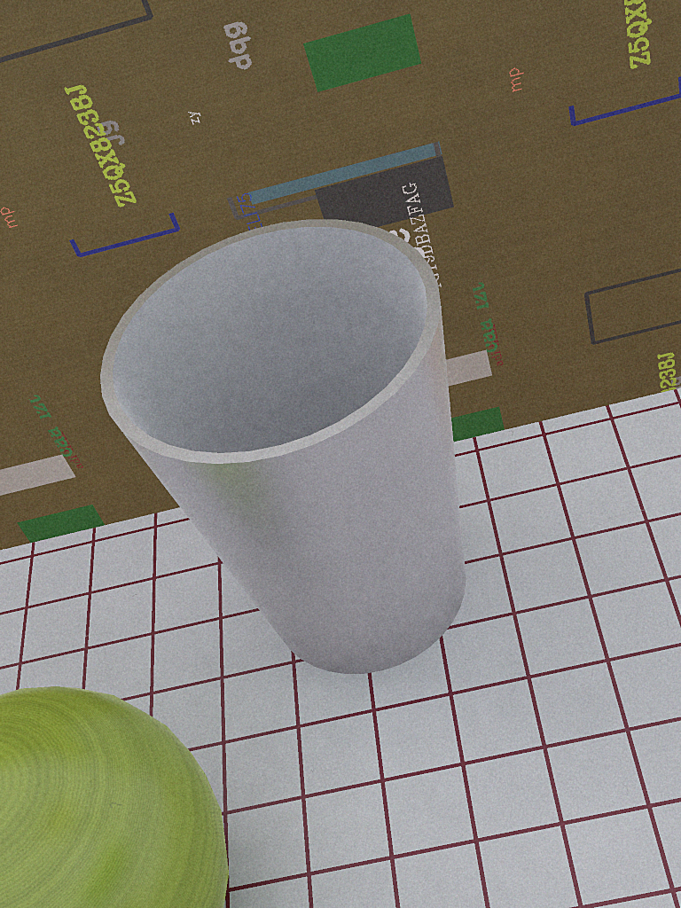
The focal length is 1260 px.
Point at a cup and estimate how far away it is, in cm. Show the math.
Location: (285, 372)
Edges: (200, 250), (464, 593)
Apparent size = sqrt((464 - 200)**2 + (593 - 250)**2) = 433 px
Real size ~ 11.6 cm
Distance = focal length * real size / apparent size = 1260 * 11.6 / 433 = 33.8 cm
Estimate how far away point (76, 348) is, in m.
0.783
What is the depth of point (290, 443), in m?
0.261
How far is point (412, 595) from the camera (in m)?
0.317
